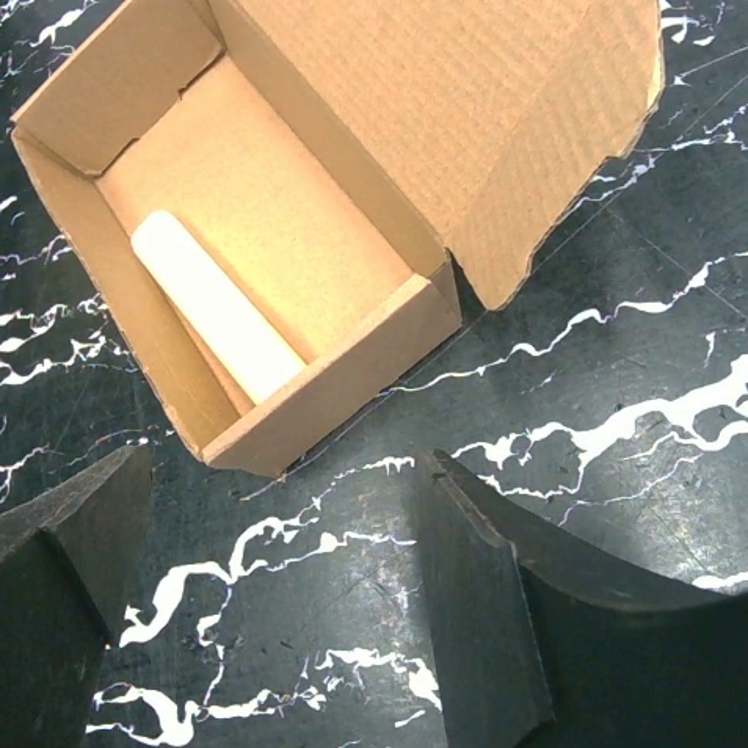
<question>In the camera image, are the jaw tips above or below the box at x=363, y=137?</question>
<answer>In the camera image, the jaw tips are below the box at x=363, y=137.</answer>
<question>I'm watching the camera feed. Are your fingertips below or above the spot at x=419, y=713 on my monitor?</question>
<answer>In the photo, the fingertips are above the spot at x=419, y=713.</answer>
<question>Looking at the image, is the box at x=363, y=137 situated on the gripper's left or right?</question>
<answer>Right!</answer>
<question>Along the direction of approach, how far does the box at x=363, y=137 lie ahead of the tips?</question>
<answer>Approximately 11.5 cm.</answer>
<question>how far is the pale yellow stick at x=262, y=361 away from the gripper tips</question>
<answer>Something like 10.9 cm.</answer>
